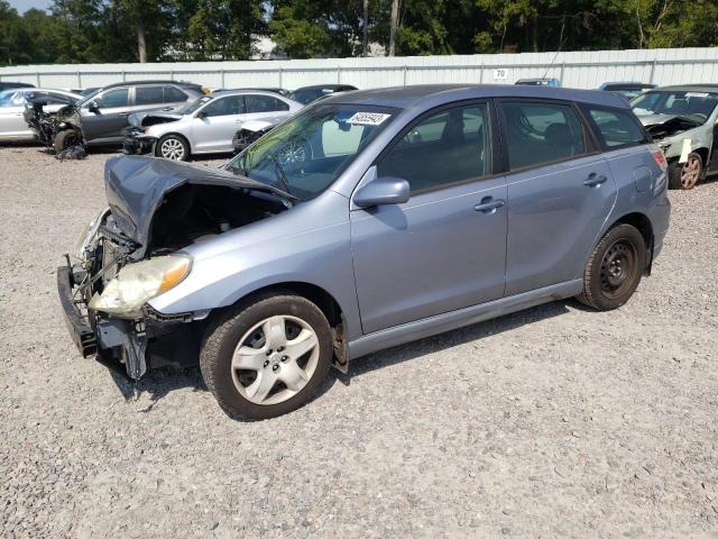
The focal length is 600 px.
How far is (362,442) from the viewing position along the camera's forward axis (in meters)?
3.25

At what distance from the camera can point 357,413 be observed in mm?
3516

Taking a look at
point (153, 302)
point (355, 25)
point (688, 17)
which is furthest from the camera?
point (355, 25)

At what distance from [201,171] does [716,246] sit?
584 cm

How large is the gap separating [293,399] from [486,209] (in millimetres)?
1671

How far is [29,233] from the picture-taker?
7449 mm

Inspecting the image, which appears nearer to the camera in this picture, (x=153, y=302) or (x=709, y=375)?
(x=153, y=302)

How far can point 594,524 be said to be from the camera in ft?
8.71

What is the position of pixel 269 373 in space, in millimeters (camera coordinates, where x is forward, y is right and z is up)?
(3344, -493, -574)

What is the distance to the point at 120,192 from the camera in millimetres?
3701

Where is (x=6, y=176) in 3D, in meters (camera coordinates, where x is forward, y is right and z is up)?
(11.61, -6.77, 1.78)

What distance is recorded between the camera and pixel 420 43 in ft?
143

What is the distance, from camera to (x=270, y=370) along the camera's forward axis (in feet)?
11.0

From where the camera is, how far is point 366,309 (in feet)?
11.6

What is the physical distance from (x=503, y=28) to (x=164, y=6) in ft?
86.9

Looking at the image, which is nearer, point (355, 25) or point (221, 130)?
point (221, 130)

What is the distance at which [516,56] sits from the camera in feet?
91.1

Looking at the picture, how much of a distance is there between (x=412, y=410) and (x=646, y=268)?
264 cm

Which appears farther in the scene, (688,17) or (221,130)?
(688,17)

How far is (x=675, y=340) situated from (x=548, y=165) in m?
1.60

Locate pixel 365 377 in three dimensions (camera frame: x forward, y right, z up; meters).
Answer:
(3.91, 0.04, -0.70)

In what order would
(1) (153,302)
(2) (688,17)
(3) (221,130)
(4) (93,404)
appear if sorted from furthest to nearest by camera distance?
(2) (688,17), (3) (221,130), (4) (93,404), (1) (153,302)

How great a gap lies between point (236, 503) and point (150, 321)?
984 millimetres
